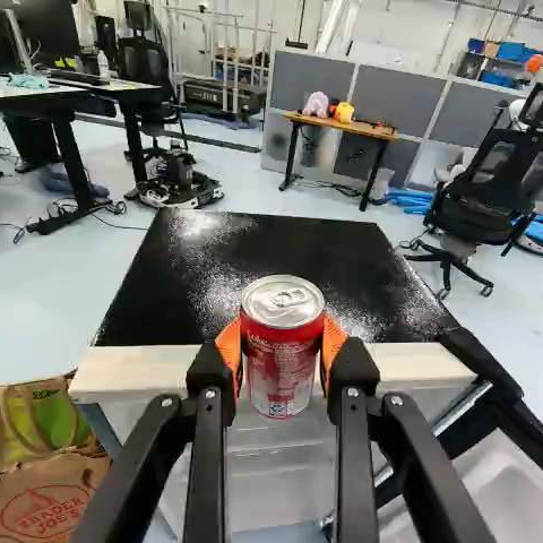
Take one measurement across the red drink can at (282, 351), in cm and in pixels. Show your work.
Actual size ≈ 11.2 cm
Edge pixels: (282, 275), (282, 417)
Size in the image = 417 − 275 = 142 px
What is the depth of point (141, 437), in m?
0.106
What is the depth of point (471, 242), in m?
1.858
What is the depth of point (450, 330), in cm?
35.5
